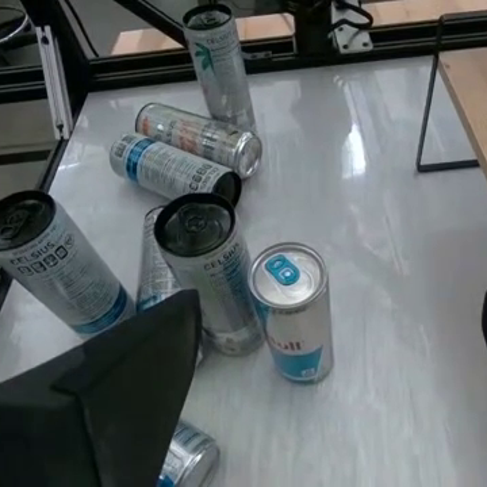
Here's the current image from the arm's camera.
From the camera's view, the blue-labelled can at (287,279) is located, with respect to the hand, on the left.
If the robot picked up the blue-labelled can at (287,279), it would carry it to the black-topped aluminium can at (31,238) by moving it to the left in the frame.
